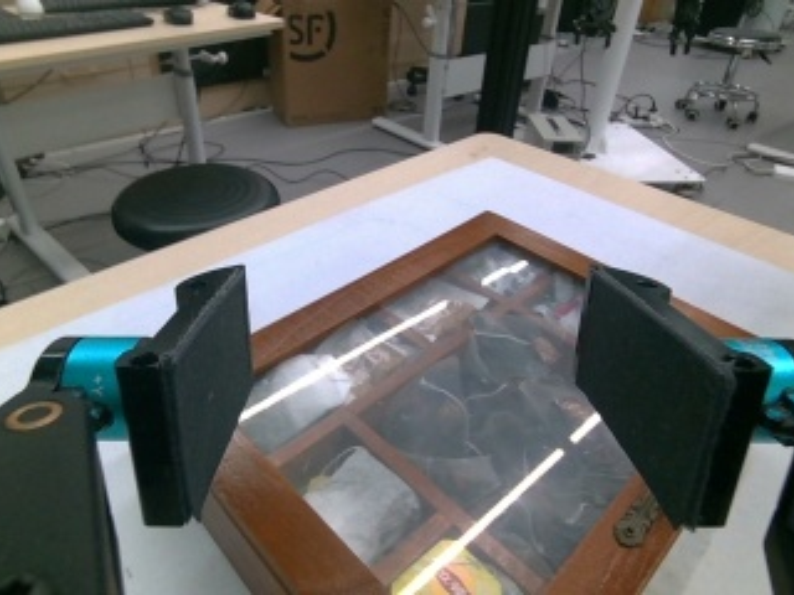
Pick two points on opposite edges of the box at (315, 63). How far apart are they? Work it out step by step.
True size ≈ 53.6 cm
Opposite edges: (271, 63), (385, 63)
Size in pixels = 385 - 271 = 114 px
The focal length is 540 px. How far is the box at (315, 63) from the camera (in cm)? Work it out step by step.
Distance from the camera = focal length · true size / size in pixels = 540 · 53.6 / 114 = 253.9 cm
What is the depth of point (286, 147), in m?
2.365
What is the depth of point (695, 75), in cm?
322.8
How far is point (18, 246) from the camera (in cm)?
169.2
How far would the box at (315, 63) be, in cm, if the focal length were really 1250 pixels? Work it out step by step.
Distance from the camera = focal length · true size / size in pixels = 1250 · 53.6 / 114 = 587.7 cm
